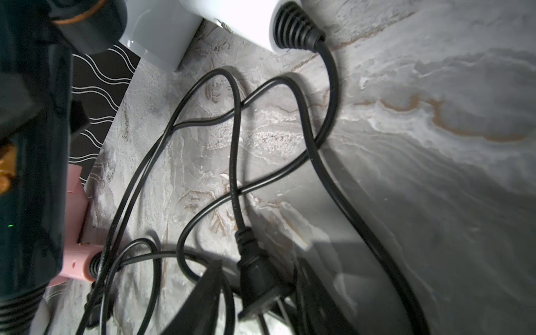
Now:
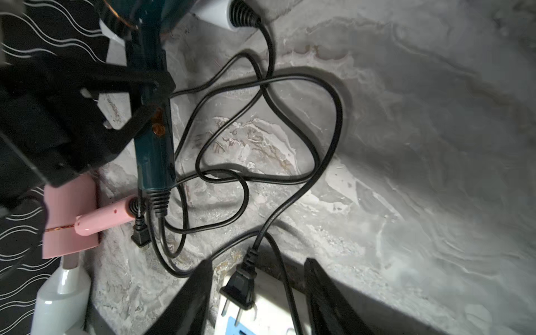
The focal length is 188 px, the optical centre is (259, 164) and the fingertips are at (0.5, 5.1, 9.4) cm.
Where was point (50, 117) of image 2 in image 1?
out of view
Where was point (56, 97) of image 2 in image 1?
out of view
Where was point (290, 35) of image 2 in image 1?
[375, 72]
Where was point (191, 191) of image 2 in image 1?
[168, 273]
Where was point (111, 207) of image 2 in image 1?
[74, 255]
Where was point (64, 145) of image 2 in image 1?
out of view
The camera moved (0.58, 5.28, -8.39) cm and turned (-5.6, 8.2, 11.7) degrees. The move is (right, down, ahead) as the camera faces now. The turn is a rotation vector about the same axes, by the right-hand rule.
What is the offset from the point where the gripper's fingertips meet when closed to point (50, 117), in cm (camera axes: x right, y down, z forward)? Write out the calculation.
Match in image 1: out of view, so can't triangulate
Estimated depth ~ 12.4 cm
Right of the camera ~ -13.8 cm
Down from the camera ~ -2.9 cm
Offset = (right, down, depth) - fingertips = (-13.8, -2.9, 12.4) - (0.5, 5.1, 9.4) = (-14.3, -8.0, 3.0) cm
Is that point where the fingertips would close? no
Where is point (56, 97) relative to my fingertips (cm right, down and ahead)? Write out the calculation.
Match in image 1: out of view, so can't triangulate
Estimated depth ~ 12.8 cm
Right of the camera ~ -13.9 cm
Down from the camera ~ -4.2 cm
Offset = (right, down, depth) - fingertips = (-13.9, -4.2, 12.8) - (0.5, 5.1, 9.4) = (-14.4, -9.3, 3.4) cm
Is that point where the fingertips would close? no
